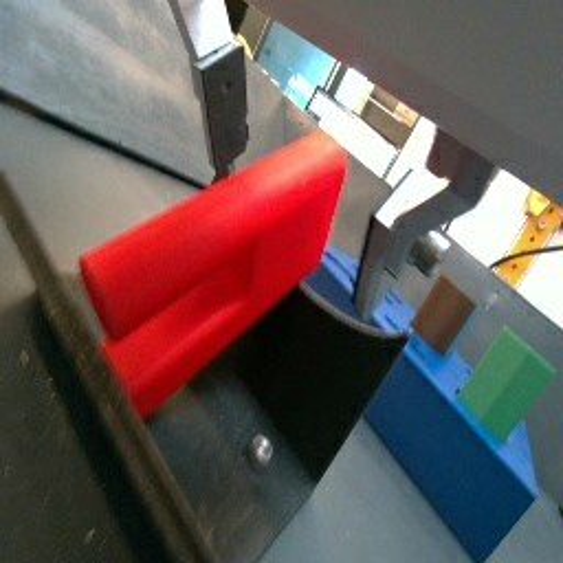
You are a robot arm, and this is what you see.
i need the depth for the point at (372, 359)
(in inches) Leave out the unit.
5.8
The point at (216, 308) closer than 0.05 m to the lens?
No.
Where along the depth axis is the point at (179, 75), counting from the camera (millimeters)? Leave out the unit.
410
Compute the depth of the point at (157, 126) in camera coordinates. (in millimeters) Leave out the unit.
369
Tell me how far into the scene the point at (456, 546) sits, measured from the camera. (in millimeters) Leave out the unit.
213
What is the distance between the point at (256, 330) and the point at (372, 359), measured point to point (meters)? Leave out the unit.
0.060
